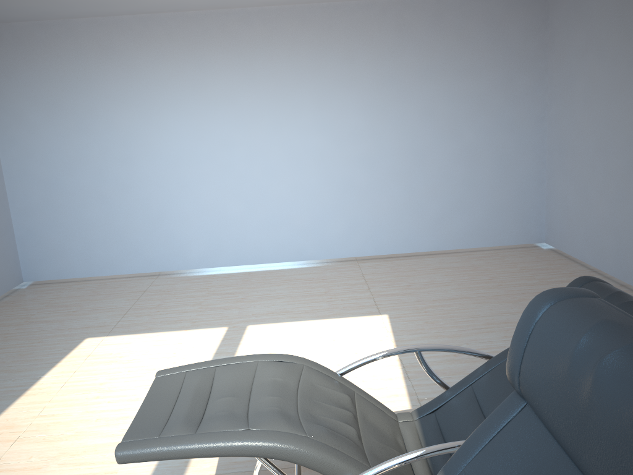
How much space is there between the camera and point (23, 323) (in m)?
5.19

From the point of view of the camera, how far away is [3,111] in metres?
6.11

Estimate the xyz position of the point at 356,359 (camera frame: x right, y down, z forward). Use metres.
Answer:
(0.29, 0.88, 3.95)

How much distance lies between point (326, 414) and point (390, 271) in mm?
4056

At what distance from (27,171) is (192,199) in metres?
1.88

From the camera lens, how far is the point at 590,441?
1.08 m

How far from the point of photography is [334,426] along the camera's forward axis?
6.71 feet

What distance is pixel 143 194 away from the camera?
637 centimetres

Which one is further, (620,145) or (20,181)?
(20,181)

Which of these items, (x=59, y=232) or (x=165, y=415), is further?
(x=59, y=232)

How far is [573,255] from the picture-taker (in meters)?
5.98

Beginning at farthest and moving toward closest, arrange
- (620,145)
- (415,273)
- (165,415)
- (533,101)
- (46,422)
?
1. (533,101)
2. (415,273)
3. (620,145)
4. (46,422)
5. (165,415)

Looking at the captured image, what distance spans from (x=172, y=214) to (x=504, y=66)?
4.18 metres

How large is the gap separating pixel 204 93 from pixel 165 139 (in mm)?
685

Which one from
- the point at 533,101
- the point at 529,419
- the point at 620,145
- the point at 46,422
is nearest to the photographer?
the point at 529,419

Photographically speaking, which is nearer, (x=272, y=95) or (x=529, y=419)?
(x=529, y=419)

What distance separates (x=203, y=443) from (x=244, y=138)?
4873 millimetres

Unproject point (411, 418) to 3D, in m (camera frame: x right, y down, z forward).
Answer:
(0.43, 0.81, 2.46)

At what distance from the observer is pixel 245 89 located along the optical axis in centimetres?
617

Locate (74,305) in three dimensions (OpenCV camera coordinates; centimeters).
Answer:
(-248, 70, 563)

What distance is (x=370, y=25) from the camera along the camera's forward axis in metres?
6.08

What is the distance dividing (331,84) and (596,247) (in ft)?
10.8

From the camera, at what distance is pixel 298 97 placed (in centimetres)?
621
